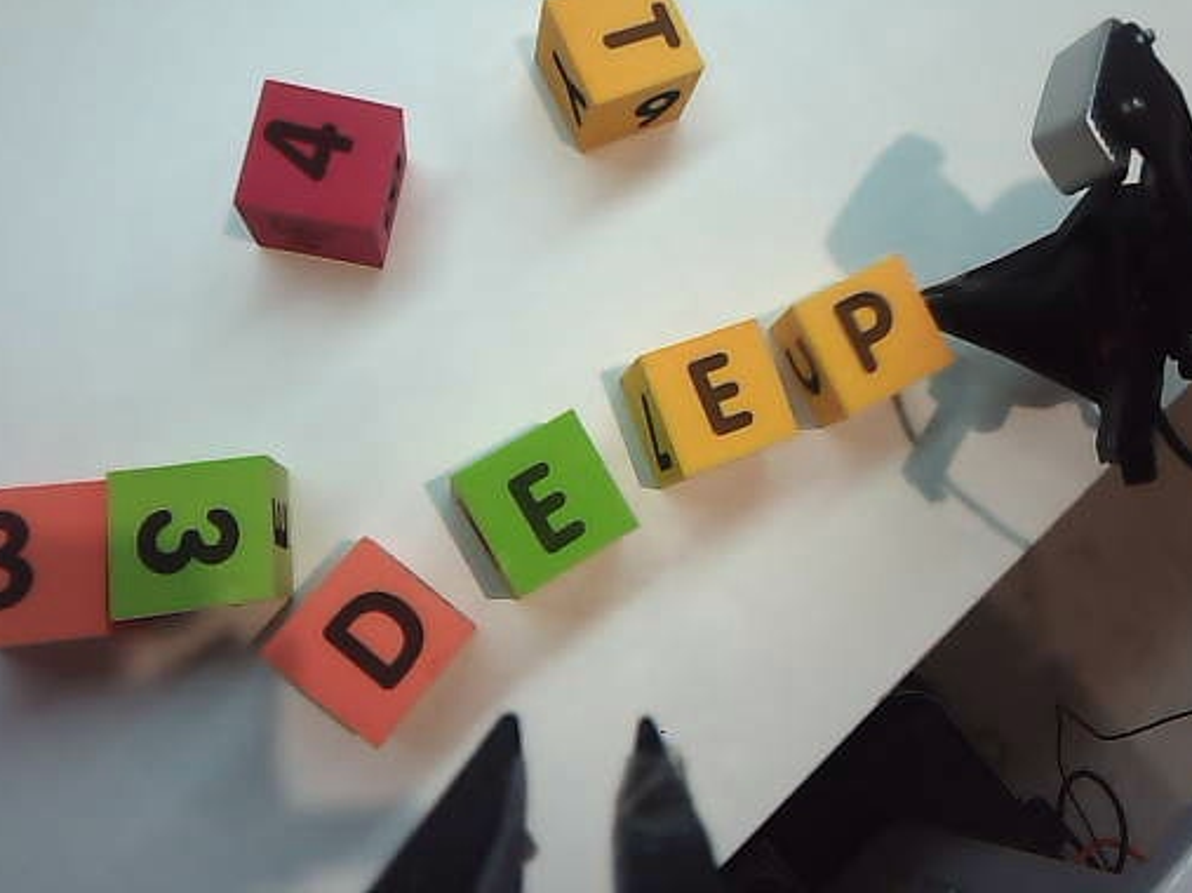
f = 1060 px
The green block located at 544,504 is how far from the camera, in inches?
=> 15.2 in from the camera.
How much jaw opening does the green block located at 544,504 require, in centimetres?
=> 5.1 cm, roughly.
